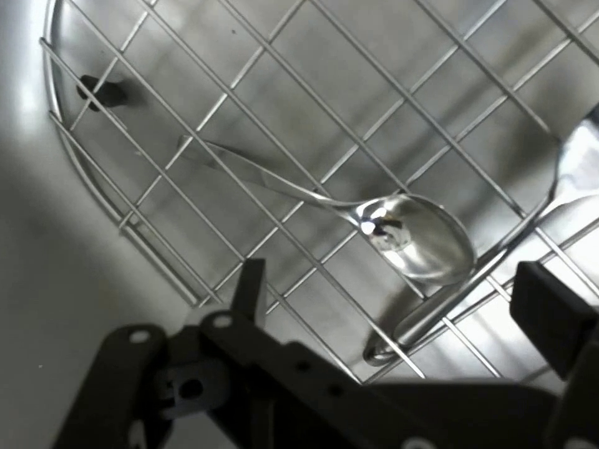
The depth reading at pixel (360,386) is 3.4 inches.
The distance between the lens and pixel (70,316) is 8.6 inches.
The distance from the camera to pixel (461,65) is 7.5 inches.
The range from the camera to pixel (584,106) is 7.1 inches.
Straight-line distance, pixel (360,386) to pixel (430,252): 4.4 inches.
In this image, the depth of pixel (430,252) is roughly 7.4 inches.
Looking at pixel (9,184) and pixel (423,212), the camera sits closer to pixel (423,212).
